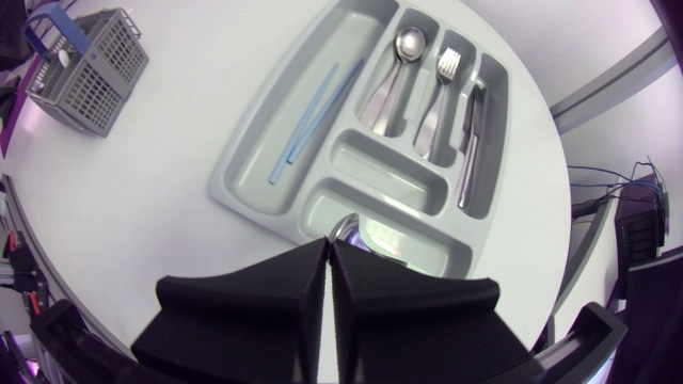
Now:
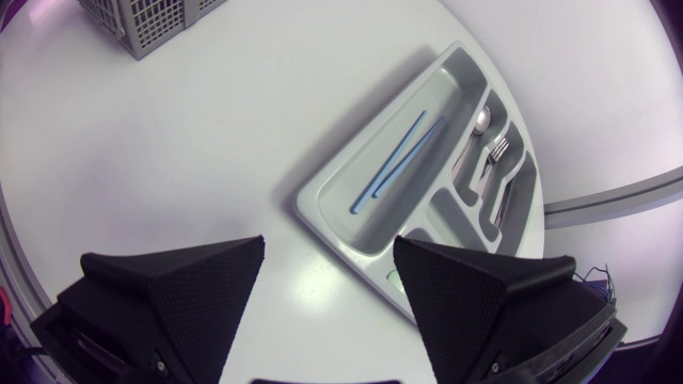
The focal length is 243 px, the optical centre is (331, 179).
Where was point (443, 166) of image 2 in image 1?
[341, 109]
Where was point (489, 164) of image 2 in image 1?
[442, 85]
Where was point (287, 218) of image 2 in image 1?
[220, 204]
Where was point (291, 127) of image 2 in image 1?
[209, 134]
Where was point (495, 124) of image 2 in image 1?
[430, 41]
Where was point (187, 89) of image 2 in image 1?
[138, 140]
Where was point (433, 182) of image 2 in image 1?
[331, 129]
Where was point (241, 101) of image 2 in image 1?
[172, 132]
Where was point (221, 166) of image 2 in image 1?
[169, 184]
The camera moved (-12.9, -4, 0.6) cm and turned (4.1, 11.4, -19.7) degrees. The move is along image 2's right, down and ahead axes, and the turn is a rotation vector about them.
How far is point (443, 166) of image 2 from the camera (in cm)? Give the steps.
In image 1: (341, 109)
Lens distortion: too large to triangulate
Estimated depth ≈ 22.7 cm
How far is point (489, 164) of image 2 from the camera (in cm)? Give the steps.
In image 1: (442, 85)
Lens distortion: too large to triangulate
Estimated depth ≈ 33.8 cm
